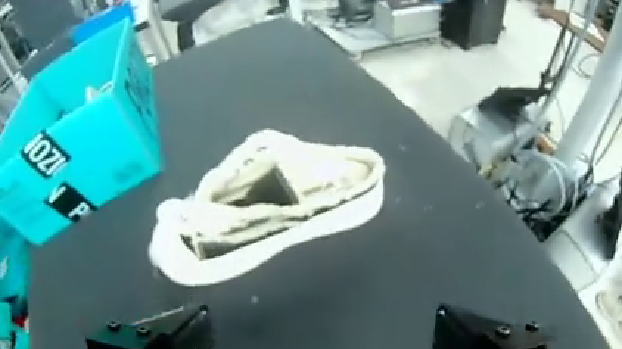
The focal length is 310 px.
<question>Distance between the shoe at <280, 193> and the shoebox at <78, 142> please
A: 503 millimeters B: 157 millimeters C: 281 millimeters D: 88 millimeters</question>
<answer>C</answer>
<question>Any idea how wide the shoe at <280, 193> is?
A: 430 millimeters B: 115 millimeters C: 59 millimeters D: 222 millimeters</question>
<answer>B</answer>
